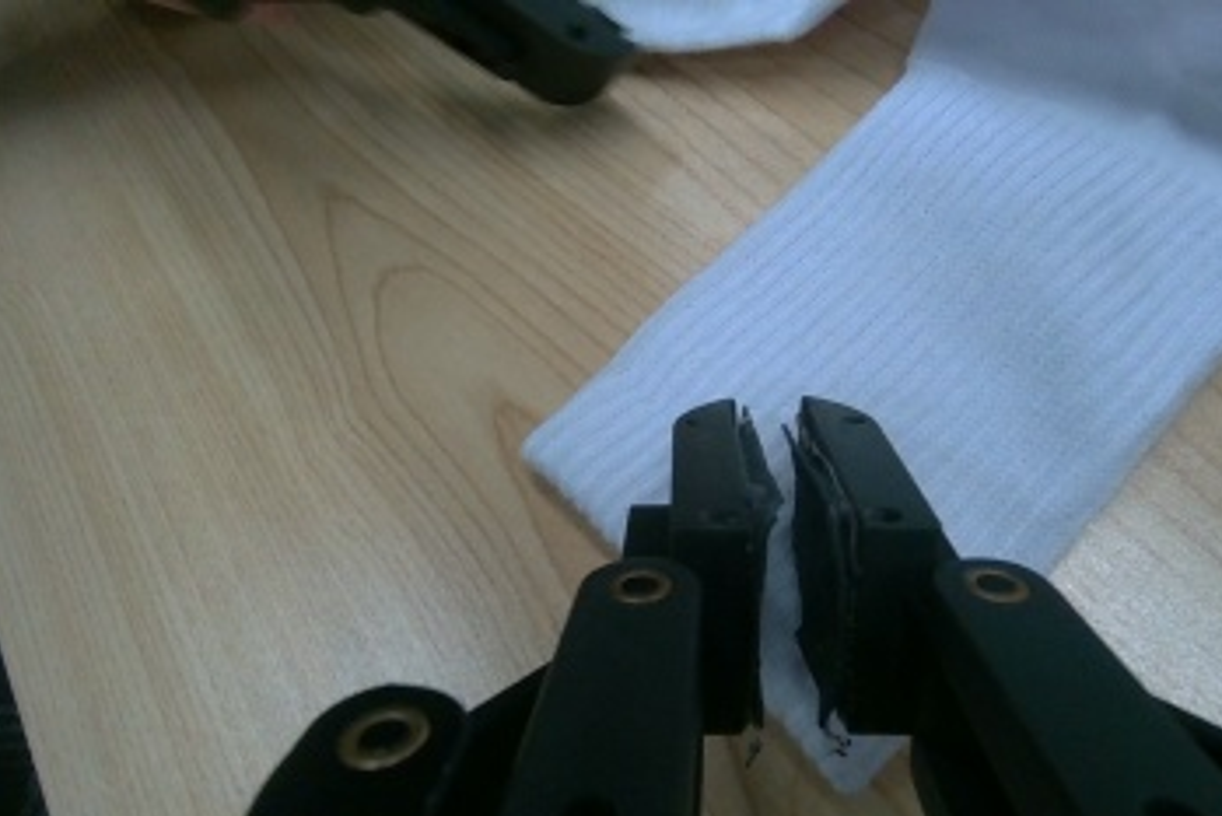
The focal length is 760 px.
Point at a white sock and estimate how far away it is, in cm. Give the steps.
Location: (1129, 166)
Edges: (875, 110), (1161, 427)
Apparent size = √((1161 - 875)² + (427 - 110)²) = 427 px
Actual size ≈ 7.5 cm
Depth = focal length × actual size / apparent size = 760 × 7.5 / 427 = 13.3 cm
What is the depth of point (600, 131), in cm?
15.6
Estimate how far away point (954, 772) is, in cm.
6.5
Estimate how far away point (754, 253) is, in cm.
13.6
